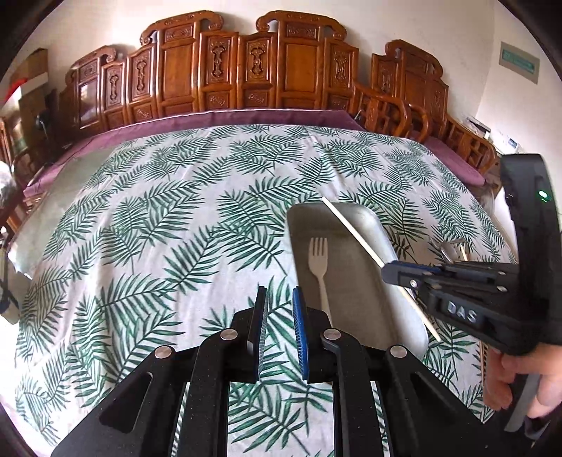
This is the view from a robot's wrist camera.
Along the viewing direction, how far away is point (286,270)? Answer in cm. 26.5 centimetres
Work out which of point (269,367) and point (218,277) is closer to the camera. point (269,367)
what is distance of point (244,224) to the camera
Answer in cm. 30.9 centimetres
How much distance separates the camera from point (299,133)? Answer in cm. 54.7 centimetres
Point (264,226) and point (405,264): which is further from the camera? point (264,226)
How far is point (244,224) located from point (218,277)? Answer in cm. 9.1 centimetres
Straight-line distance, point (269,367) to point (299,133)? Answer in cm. 55.5 centimetres
